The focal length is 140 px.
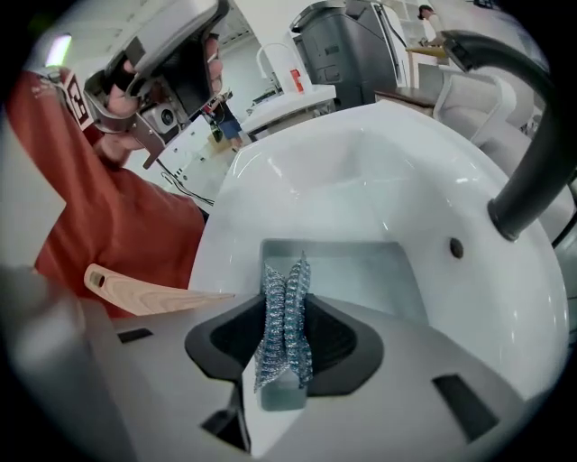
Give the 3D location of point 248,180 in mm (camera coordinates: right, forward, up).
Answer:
(-74, 237, 92)

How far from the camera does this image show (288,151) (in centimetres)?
25.3

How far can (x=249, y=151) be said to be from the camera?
0.947ft

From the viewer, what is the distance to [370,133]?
0.639 feet

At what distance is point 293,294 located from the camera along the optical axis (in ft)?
0.29

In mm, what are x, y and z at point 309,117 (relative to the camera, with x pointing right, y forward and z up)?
(103, 570, 564)

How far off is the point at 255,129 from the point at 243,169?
0.48 metres

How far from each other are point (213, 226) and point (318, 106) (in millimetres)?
712

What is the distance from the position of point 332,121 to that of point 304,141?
3.26 inches

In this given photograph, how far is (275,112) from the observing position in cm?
50.8

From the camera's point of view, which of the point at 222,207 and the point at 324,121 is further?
the point at 324,121

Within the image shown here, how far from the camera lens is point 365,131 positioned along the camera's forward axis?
0.652ft

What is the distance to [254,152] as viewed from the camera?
27.7 cm

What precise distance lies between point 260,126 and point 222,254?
66.0 centimetres

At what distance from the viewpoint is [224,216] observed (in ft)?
0.61
